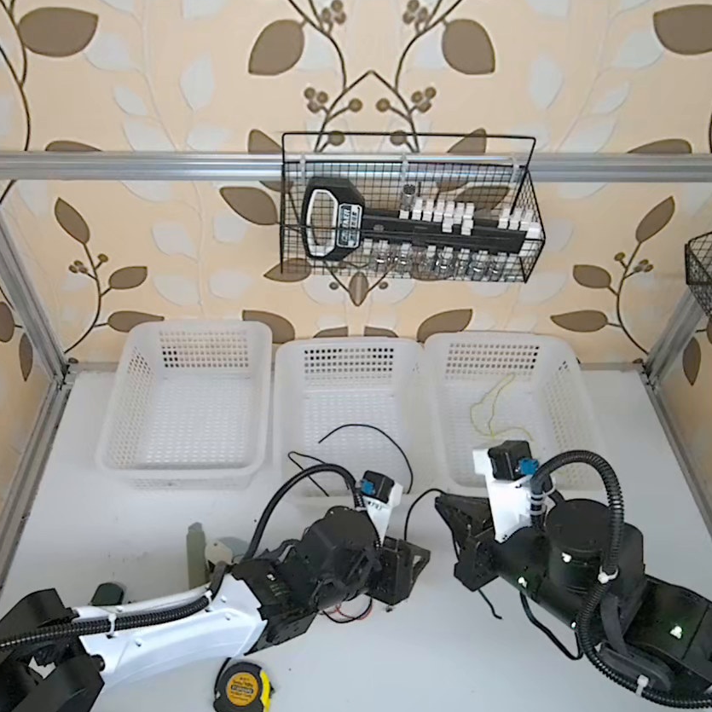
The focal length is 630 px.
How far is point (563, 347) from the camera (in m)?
1.128
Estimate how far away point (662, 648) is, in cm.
48.2
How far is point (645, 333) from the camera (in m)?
1.197
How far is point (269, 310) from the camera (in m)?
1.165
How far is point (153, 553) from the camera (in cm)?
96.8
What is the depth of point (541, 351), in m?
1.140
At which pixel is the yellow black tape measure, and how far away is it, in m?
(244, 691), 0.813 m
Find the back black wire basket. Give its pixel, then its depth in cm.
(355, 206), 83.4 cm
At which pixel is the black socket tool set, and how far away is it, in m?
(337, 222), 0.856 m
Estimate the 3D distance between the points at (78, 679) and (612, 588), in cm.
39.9
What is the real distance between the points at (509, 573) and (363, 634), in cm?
36.7
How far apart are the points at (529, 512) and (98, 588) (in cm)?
63.6
